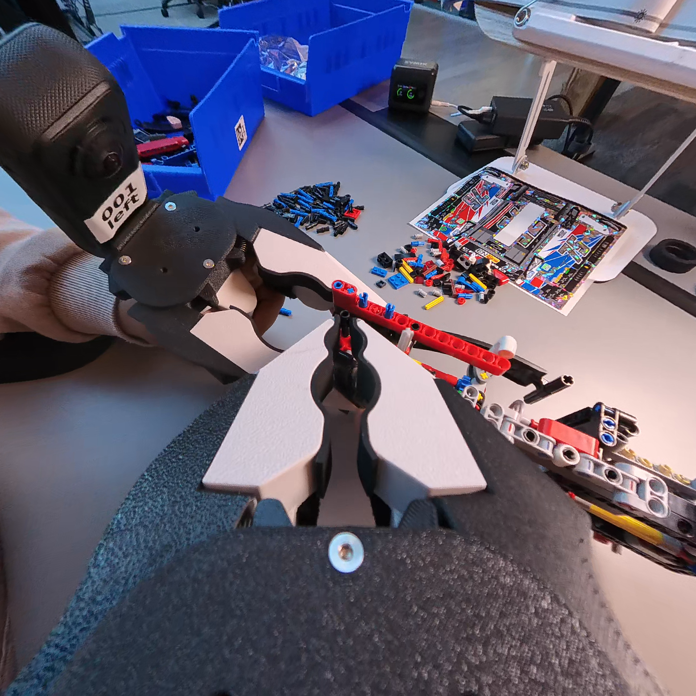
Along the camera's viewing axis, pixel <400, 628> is 4.2 centimeters out.
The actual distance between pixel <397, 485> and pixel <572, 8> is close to 39.1 centimeters.
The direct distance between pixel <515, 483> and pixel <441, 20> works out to 494.4 centimeters.
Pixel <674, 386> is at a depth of 25.6 centimeters.
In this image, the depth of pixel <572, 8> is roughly 23.8 centimeters.
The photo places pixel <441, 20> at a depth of 323.3 centimeters.
